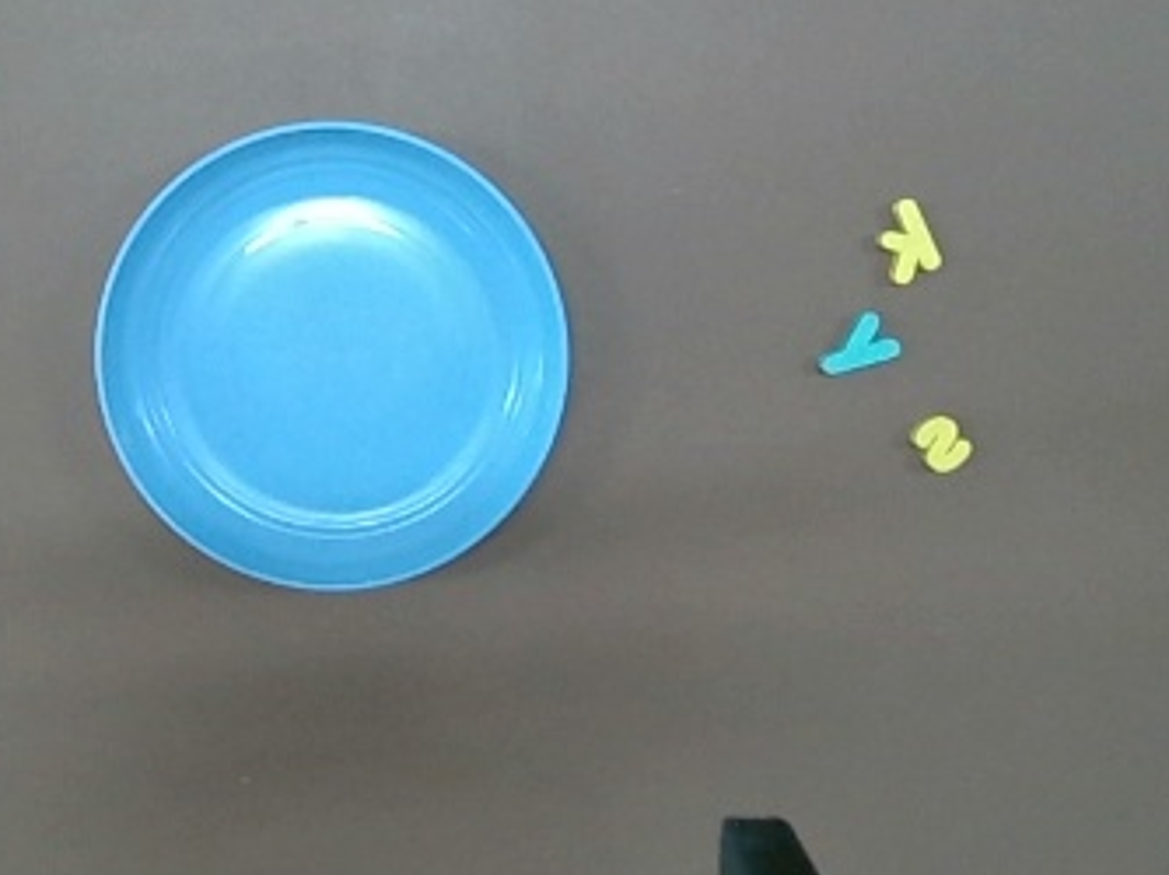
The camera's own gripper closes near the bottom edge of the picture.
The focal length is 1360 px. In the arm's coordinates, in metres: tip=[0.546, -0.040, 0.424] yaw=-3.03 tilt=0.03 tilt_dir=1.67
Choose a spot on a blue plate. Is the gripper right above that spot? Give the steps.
Blue plate: pixel (334, 337)
Going straight down, the gripper lands at: (387, 363)
Offset right in the image ≈ -0.023 m
Offset up in the image ≈ 0.012 m
Image right, in the arm's axes = (cos(yaw), sin(yaw)) = (cos(-3.03), sin(-3.03)) = (-0.994, -0.111)
Image up, in the arm's axes = (-sin(yaw), cos(yaw)) = (0.111, -0.994)
Move = offset right × image right + offset up × image up = -0.023 × (-0.994, -0.111) + 0.012 × (0.111, -0.994) = (0.024, -0.009) m
Goal = tip + move = (0.546, -0.040) + (0.024, -0.009) = (0.570, -0.049) m
Length of the move = √(0.024² + (-0.009)²) = 0.026 m
Lined up (within 0.02 m)? 0.026 ≥ 0.02, so no
